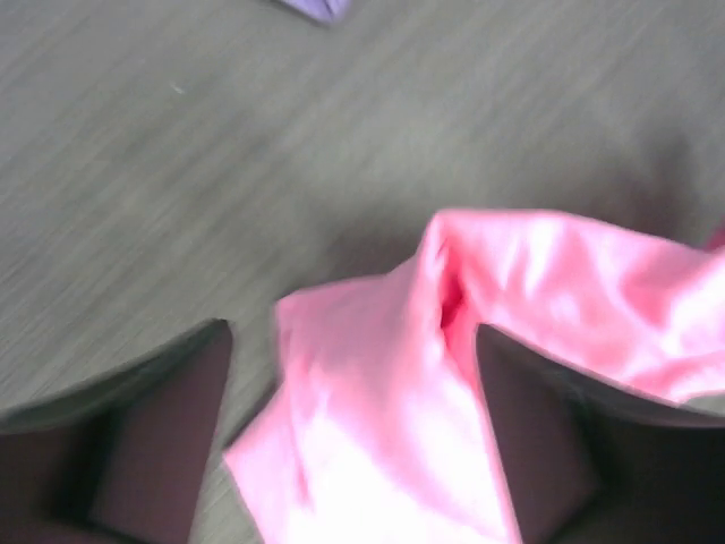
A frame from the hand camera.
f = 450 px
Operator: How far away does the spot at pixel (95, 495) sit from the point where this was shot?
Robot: 7.8 cm
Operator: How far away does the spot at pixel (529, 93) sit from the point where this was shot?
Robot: 26.5 cm
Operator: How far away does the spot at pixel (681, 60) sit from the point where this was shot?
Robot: 28.4 cm
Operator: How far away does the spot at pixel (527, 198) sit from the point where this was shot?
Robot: 27.5 cm
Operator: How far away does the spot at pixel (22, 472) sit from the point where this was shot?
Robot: 6.1 cm
